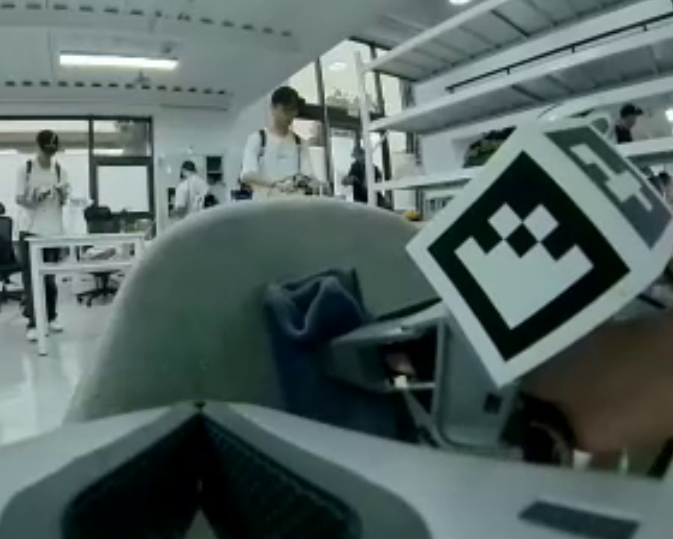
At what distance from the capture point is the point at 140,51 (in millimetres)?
3212

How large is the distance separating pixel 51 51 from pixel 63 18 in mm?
890

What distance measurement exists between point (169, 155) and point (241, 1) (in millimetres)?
2452

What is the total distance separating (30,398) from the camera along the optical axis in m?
1.37

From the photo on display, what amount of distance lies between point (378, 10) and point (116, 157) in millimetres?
3704

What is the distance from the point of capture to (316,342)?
247mm

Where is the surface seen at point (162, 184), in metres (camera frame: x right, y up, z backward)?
(-2.330, 1.171, -4.469)

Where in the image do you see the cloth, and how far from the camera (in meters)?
(316, 316), 0.243 meters

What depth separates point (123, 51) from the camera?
3.11 metres

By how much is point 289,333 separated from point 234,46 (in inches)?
164.94

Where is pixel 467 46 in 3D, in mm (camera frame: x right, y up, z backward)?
(959, 1403, -2258)

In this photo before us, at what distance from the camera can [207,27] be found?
3.06 m

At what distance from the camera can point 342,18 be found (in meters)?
3.26

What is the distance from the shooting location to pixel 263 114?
17.756 feet

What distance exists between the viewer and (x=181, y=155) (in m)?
4.57
